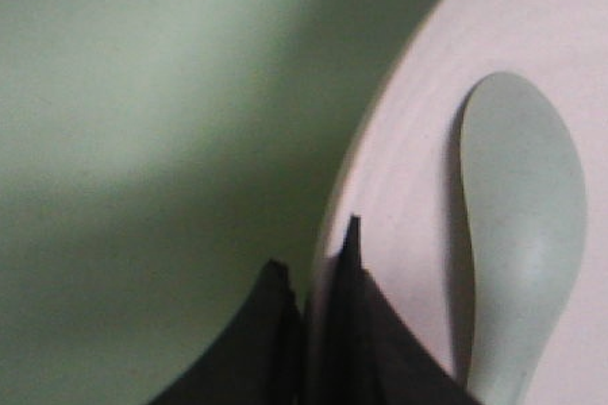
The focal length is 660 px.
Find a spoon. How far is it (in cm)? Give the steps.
Position in the image: (524, 186)
Edge pixels: (520, 78), (529, 377)
Size in the image = √((529 - 520)² + (377 - 78)²) = 299 px
True size ≈ 8.1 cm
Distance from the camera = focal length · true size / size in the image = 660 · 8.1 / 299 = 17.9 cm
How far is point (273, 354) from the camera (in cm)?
9.1
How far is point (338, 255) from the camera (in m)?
0.12
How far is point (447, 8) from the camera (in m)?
0.15
